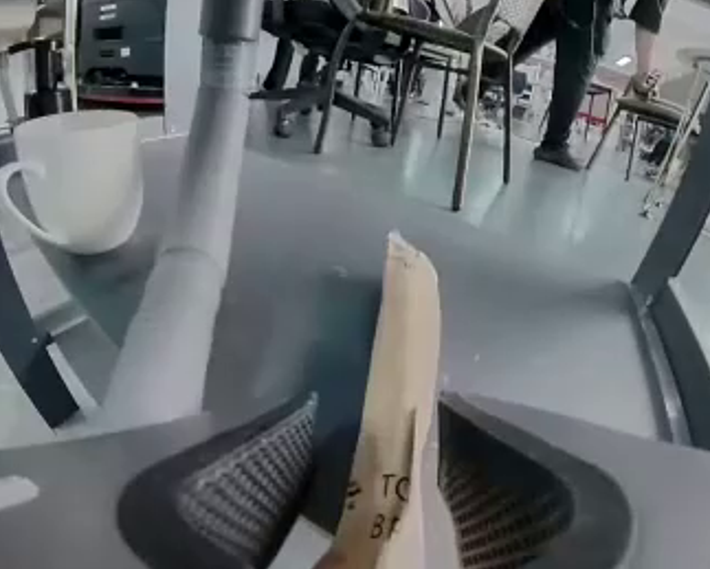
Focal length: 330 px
Along the camera's viewing axis, the surface at 407,143 is 121.7 centimetres out.
The direct distance between the shelf at 550,293 and the surface at 497,367 works out to 10.5 centimetres.
The camera sees the surface at 504,29 at a depth of 56.8 centimetres.
